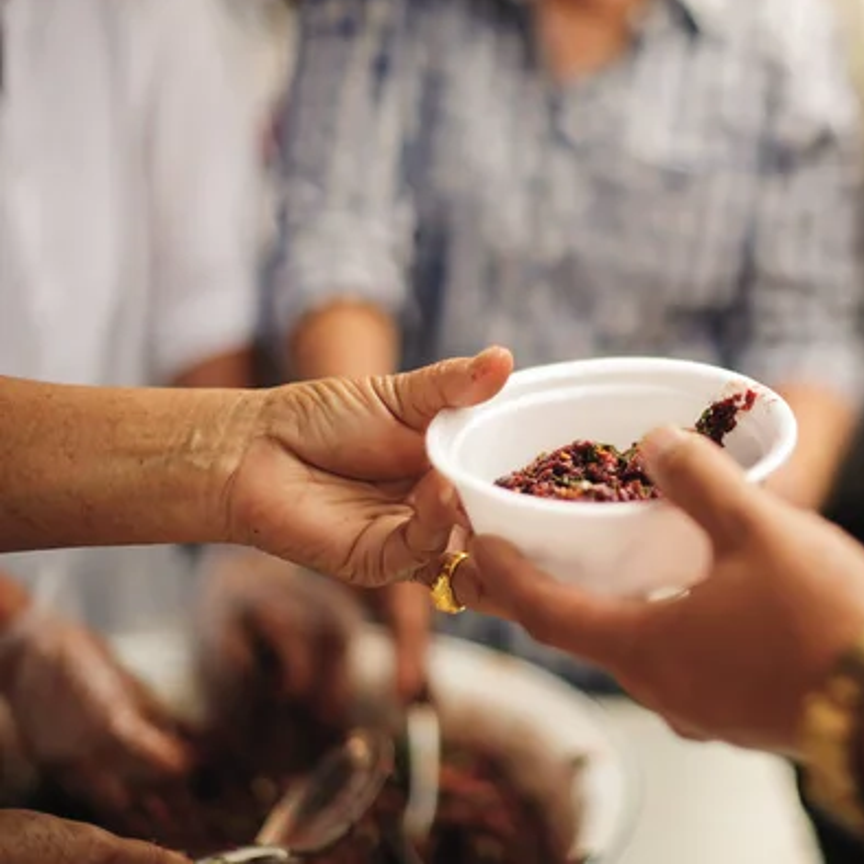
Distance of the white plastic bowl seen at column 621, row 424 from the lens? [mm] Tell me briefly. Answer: Estimated at 681 mm.
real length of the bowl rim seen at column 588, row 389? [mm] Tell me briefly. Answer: Best guess, 123 mm.
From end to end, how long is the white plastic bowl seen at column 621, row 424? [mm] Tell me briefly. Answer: 120 mm or so.
